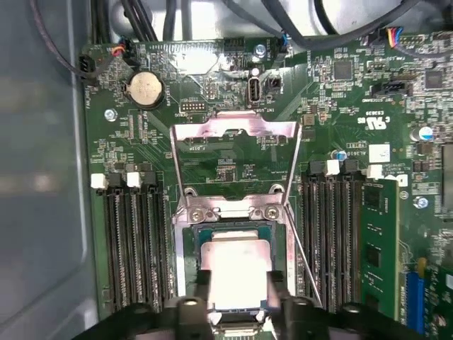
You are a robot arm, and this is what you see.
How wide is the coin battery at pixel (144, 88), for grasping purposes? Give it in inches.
Approximately 0.9 inches
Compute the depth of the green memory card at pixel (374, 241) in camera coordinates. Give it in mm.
Approximately 161 millimeters
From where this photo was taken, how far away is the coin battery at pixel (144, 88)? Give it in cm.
Approximately 16.9 centimeters
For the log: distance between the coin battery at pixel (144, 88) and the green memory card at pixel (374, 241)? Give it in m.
Approximately 0.162 meters
